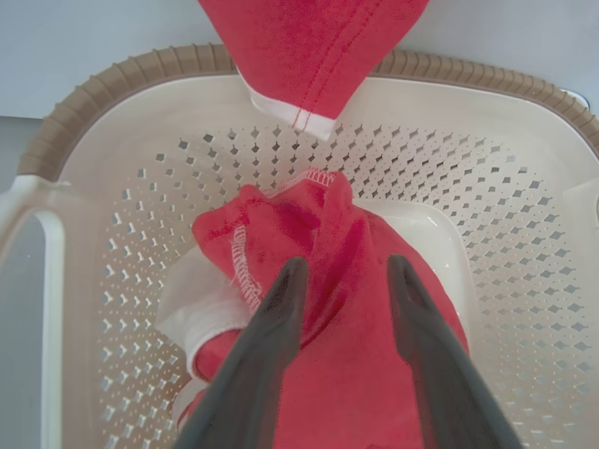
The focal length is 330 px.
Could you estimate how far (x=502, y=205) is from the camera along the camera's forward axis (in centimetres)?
20.0

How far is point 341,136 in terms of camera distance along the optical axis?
0.188m

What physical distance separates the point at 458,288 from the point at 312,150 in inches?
6.16

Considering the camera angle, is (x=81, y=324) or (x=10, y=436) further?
(x=10, y=436)

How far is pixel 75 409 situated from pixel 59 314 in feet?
0.143

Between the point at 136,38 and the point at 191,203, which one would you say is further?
the point at 191,203

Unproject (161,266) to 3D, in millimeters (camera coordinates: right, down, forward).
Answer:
(-84, 26, 216)

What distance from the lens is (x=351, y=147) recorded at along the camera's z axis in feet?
0.645

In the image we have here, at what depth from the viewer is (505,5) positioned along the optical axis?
0.116 meters

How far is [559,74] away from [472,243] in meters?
0.122

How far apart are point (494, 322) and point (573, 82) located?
16.1 cm

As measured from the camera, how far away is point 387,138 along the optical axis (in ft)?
0.621

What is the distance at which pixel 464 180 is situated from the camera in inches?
8.27

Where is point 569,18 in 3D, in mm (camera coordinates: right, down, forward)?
(114, -88, 118)

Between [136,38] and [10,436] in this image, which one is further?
[10,436]

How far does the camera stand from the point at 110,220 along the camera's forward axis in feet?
0.603

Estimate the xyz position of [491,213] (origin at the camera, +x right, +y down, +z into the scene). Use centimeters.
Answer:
(13.0, -0.7, 20.9)

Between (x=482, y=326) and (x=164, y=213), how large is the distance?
23.0cm

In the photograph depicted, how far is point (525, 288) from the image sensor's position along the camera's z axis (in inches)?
7.65

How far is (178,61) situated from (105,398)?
166 mm

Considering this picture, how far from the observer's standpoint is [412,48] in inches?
5.60
